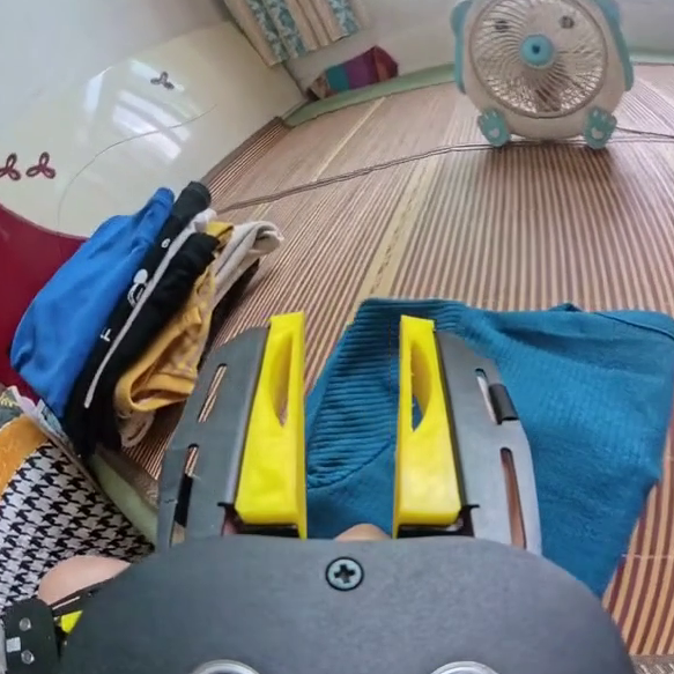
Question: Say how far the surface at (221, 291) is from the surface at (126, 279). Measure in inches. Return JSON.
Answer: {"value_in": 5.5}

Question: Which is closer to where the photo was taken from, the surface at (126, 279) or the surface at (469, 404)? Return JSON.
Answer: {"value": "surface at (469, 404)"}

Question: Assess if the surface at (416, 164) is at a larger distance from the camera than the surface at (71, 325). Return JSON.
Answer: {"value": true}

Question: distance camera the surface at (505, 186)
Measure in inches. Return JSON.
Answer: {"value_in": 14.2}

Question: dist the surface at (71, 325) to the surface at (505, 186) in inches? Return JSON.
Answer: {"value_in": 22.1}

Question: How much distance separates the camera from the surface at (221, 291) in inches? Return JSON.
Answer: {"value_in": 17.3}

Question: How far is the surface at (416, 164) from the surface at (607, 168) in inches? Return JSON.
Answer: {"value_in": 12.0}

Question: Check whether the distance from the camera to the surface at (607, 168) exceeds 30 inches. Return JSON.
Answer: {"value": false}

